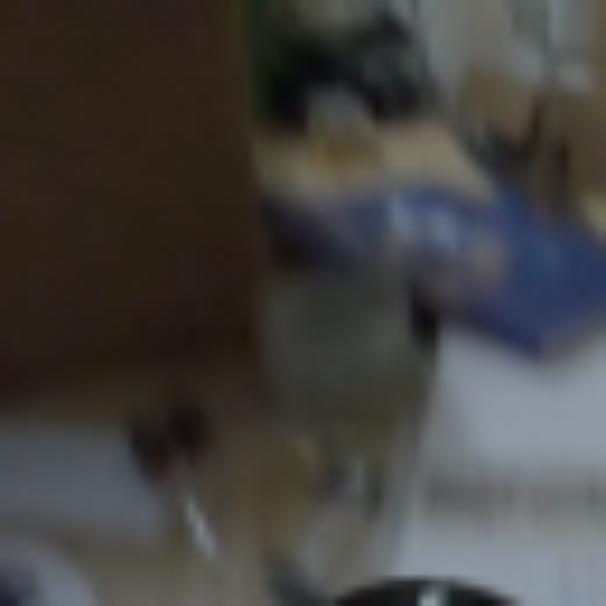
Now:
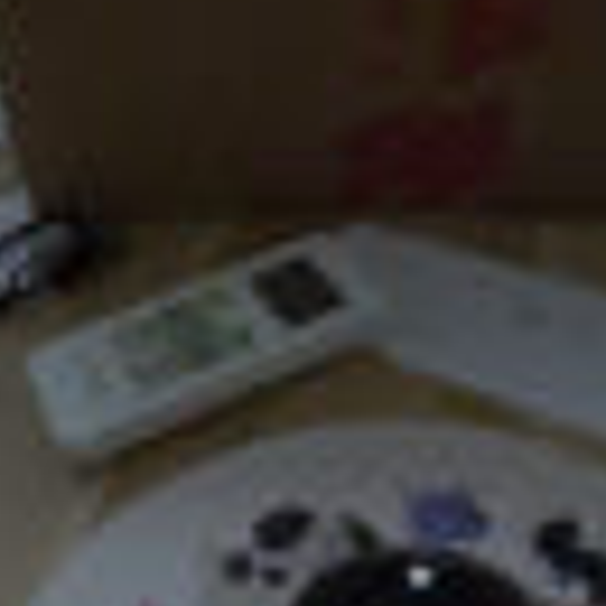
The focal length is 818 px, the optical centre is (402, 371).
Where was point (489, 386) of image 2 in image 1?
out of view
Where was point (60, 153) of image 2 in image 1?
out of view
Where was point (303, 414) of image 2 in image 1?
out of view
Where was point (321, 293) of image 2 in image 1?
out of view
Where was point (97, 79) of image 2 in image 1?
out of view
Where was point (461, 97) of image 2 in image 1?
out of view
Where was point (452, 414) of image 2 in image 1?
out of view
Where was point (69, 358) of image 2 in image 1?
out of view
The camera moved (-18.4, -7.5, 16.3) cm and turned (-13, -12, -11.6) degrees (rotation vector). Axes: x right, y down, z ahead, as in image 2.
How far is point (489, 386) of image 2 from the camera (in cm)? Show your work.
Match in image 1: out of view, so can't triangulate
Estimated depth ≈ 29.6 cm
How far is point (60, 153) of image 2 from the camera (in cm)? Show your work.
Match in image 1: out of view, so can't triangulate
Estimated depth ≈ 34.9 cm
